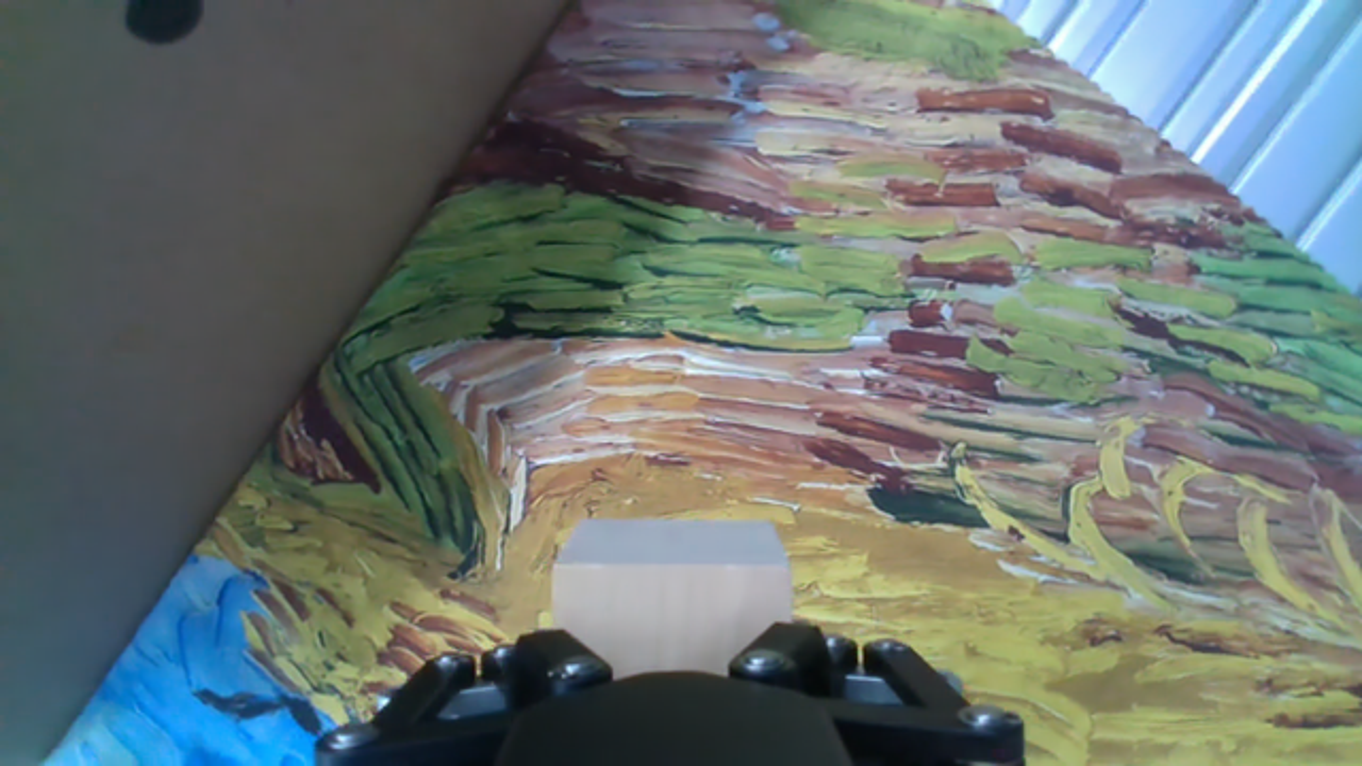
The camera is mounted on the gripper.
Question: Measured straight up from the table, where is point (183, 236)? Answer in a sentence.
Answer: It's 83 millimetres up.

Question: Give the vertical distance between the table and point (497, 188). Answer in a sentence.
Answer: It's 0 millimetres up.

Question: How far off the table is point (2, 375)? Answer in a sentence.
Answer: It's 110 millimetres up.

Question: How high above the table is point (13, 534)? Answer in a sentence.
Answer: It's 75 millimetres up.

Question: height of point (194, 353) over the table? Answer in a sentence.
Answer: Its height is 54 millimetres.

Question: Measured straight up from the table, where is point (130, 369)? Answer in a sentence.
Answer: It's 72 millimetres up.

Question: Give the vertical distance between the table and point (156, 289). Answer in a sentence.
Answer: Its height is 81 millimetres.

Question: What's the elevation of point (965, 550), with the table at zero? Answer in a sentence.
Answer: Its height is 0 millimetres.

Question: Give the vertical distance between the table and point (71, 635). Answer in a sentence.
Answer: Its height is 26 millimetres.

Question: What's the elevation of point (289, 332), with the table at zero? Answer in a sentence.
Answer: Its height is 20 millimetres.

